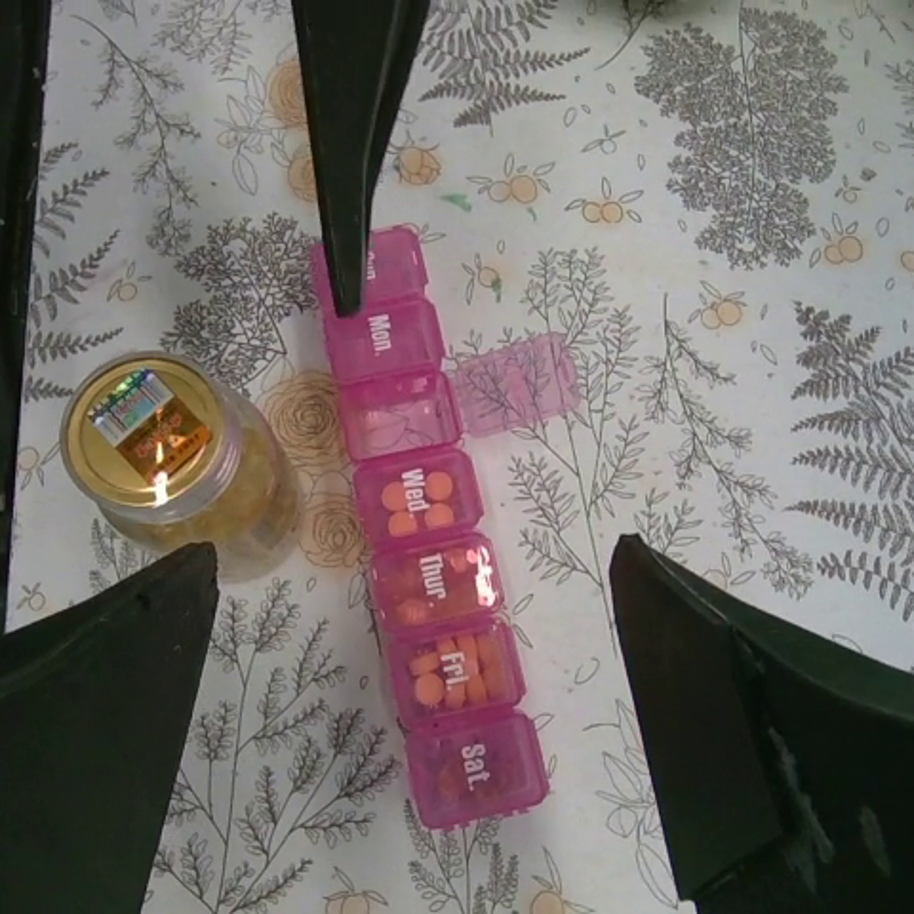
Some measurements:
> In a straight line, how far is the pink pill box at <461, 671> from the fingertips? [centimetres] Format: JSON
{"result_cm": 9.2}
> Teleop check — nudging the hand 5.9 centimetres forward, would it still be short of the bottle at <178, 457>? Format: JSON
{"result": false}
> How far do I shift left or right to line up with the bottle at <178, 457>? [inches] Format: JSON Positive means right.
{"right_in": -2.1}
